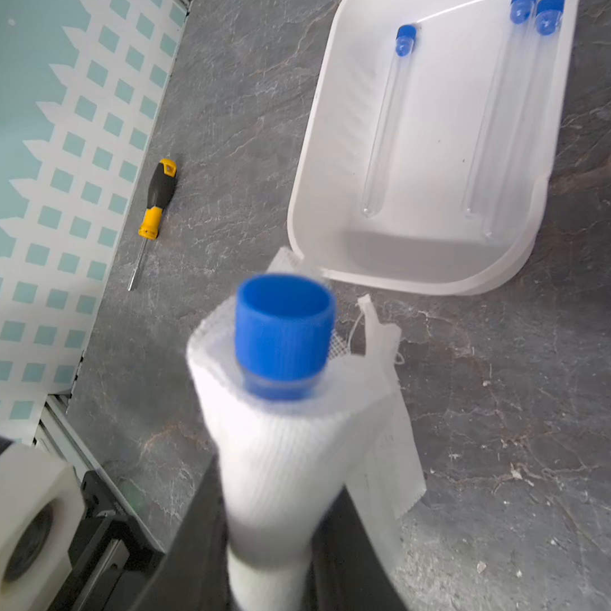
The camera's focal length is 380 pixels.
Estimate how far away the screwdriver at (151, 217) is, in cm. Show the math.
Real span ≈ 18.7 cm
Opposite edges: (127, 289), (171, 159)
Span in the image = sqrt((171 - 127)^2 + (289 - 159)^2) = 137 px
Distance from the camera = focal length * real span / span in the image = 380 * 18.7 / 137 = 51.9 cm
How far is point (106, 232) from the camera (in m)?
0.688
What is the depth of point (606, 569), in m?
0.189
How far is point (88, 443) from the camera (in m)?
0.536
